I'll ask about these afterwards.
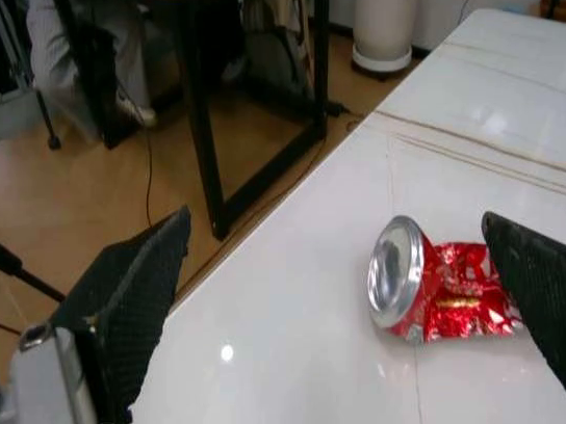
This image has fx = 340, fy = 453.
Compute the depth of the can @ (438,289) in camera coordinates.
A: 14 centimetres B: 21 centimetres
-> B: 21 centimetres
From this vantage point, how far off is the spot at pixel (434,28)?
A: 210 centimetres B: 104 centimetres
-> A: 210 centimetres
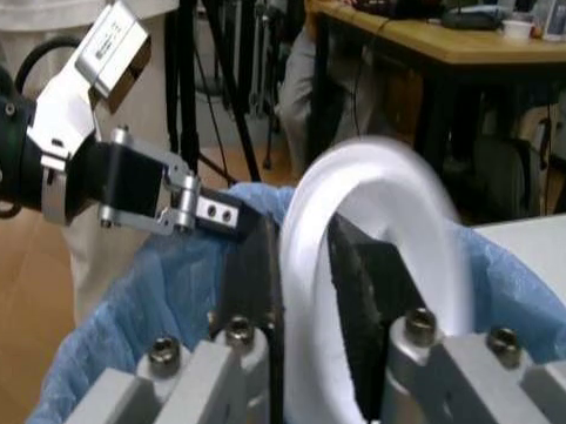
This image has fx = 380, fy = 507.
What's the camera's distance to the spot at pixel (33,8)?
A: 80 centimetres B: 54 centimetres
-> B: 54 centimetres
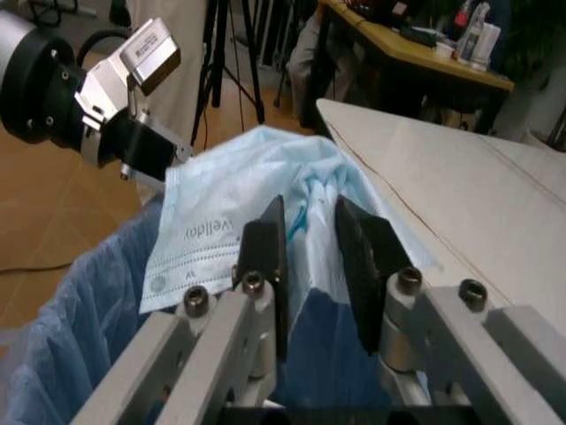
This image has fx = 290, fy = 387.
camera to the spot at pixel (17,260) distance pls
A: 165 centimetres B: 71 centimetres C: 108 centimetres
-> C: 108 centimetres
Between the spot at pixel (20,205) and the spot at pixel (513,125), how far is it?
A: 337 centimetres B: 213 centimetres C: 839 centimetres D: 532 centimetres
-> A: 337 centimetres
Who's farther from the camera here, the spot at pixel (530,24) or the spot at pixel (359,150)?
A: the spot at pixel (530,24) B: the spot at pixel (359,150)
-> A: the spot at pixel (530,24)
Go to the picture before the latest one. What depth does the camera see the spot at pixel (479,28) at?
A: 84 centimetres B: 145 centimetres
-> B: 145 centimetres
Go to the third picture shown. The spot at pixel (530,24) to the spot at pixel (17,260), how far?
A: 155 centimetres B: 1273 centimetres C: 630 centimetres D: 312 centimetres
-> D: 312 centimetres
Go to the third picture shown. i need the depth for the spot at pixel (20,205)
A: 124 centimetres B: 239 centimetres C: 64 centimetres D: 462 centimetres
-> A: 124 centimetres
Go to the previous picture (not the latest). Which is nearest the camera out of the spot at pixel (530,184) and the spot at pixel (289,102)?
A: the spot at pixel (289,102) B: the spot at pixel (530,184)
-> B: the spot at pixel (530,184)
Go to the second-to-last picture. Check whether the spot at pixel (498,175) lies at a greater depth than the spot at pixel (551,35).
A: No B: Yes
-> B: Yes
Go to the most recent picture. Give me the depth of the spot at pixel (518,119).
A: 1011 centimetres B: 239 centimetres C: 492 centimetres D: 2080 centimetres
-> B: 239 centimetres
